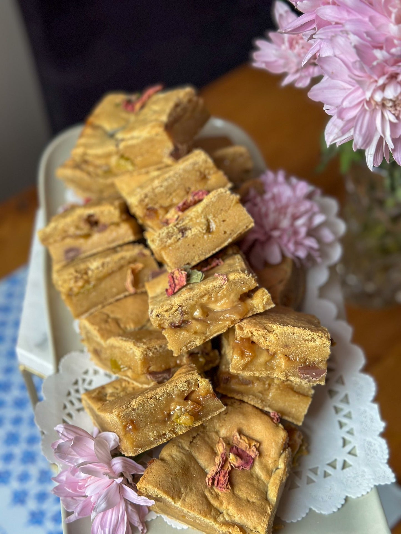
Looking through the camera, the dried flower garnish located at (219, 470) is about 429 millimetres away.
The white paper doily located at (324, 424) is roughly 195 millimetres across.
The real-world distance between the pink chrysanthemum flower located at (285, 221) and the dried flower garnish located at (219, 470) is approximately 174 millimetres.
The physical width of the pink chrysanthemum flower located at (285, 221) comes out to 59 millimetres.
The distance from the camera to the white paper doily located at (324, 424) is 469 millimetres.
